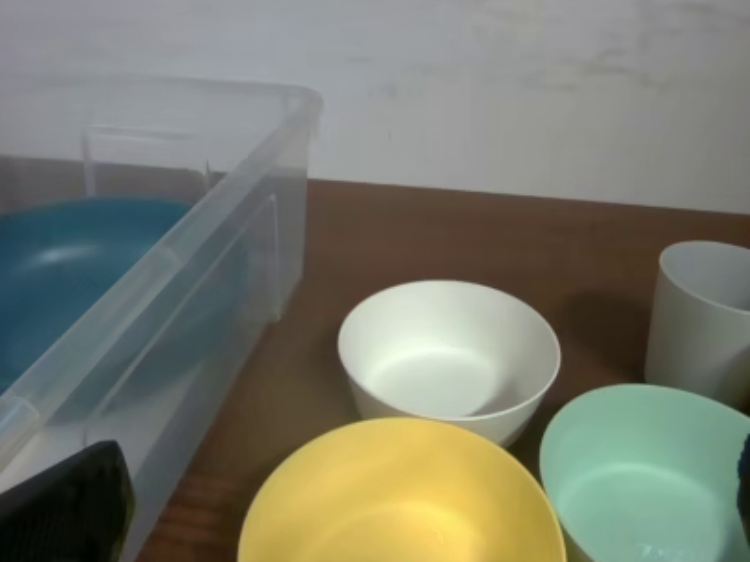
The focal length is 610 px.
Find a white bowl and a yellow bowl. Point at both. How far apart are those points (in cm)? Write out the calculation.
White bowl: at (449, 347), depth ≈ 38.1 cm
Yellow bowl: at (399, 507), depth ≈ 27.9 cm
Difference across the image ≈ 6.5 cm
Depth difference = 38.1 − 27.9 = 10.2 cm
Total distance = √(difference across the image² + depth difference²) = √(6.5² + 10.2²) = 12.1 cm
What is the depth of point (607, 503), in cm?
29.2
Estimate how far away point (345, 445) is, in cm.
26.3
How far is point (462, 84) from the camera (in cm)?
57.1
